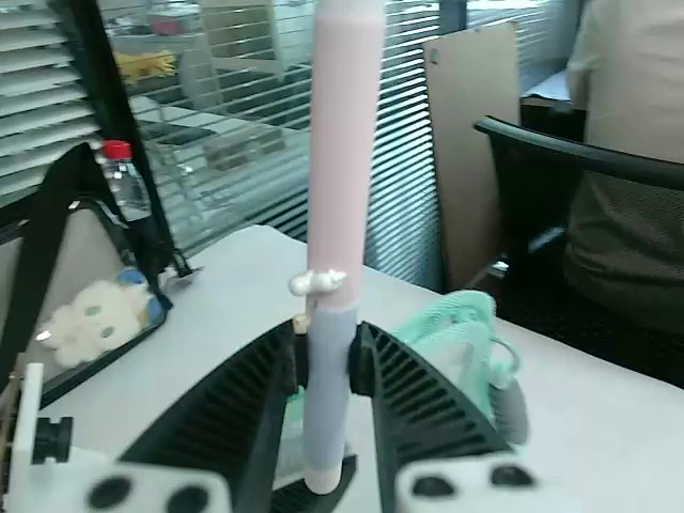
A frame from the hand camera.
> 40 centimetres: is pixel (x=261, y=105) farther than that from the camera?
yep
> From where this photo was taken, how far away is pixel (x=302, y=328)? (Unit: cm)
approximately 12.2 centimetres
> As seen in the photo, which lies farther from the camera: pixel (x=438, y=89) or pixel (x=642, y=495)?
pixel (x=438, y=89)
> what's the real distance pixel (x=302, y=328) to pixel (x=261, y=105)
(Unit: cm)
approximately 87.6 centimetres
> Pixel (x=200, y=300) — depth? (Unit: cm)
approximately 72.0 centimetres
> In this picture, how far from the camera is pixel (x=433, y=253)? (Unit: cm)
approximately 141.8 centimetres
